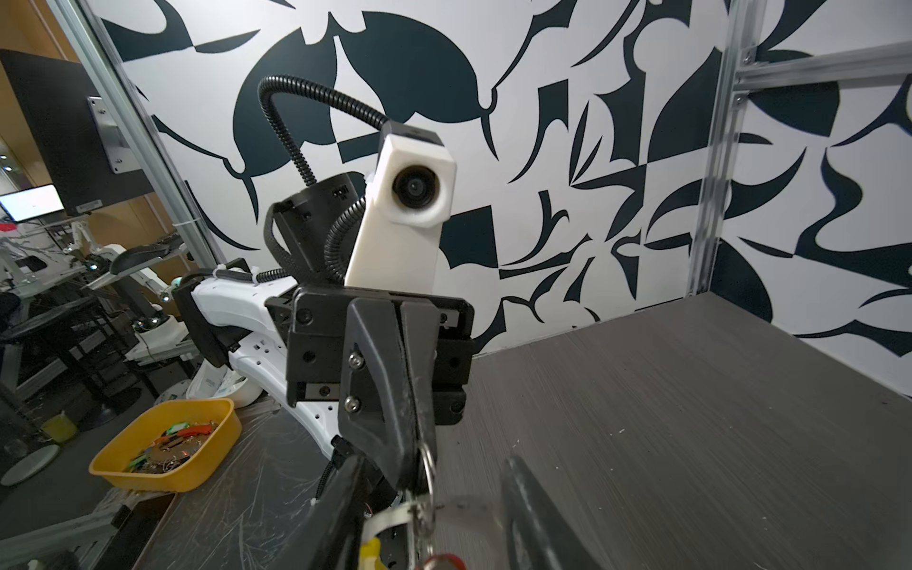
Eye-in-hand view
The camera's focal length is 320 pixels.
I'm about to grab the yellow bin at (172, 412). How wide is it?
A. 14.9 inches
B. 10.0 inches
B
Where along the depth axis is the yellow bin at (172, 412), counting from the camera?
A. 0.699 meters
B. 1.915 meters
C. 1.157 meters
A
